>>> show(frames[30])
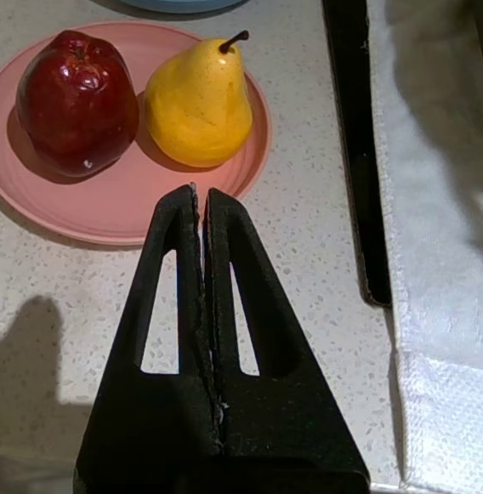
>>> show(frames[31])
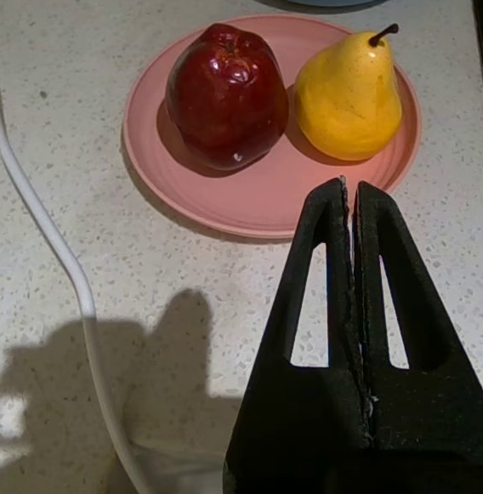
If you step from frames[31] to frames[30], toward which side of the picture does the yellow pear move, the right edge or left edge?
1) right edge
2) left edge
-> 2) left edge
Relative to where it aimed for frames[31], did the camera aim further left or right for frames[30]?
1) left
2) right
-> 2) right
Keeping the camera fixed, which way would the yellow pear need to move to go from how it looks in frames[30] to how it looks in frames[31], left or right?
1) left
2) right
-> 2) right
